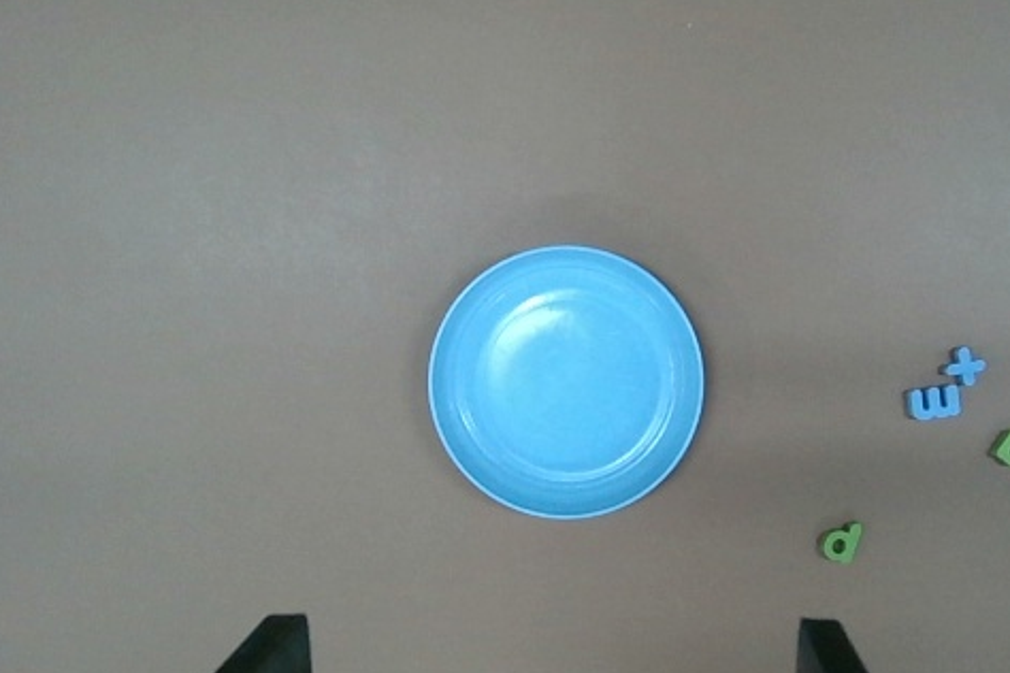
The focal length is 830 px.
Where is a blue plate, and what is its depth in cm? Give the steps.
Pixel: (567, 360)
Edges: (470, 285), (663, 478)
Apparent size = sqrt((663 - 470)^2 + (478 - 285)^2) = 273 px
True size ≈ 19.9 cm
Distance = focal length * true size / apparent size = 830 * 19.9 / 273 = 60.5 cm
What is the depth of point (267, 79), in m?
0.601
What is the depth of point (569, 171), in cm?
61.2
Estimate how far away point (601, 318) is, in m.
0.615
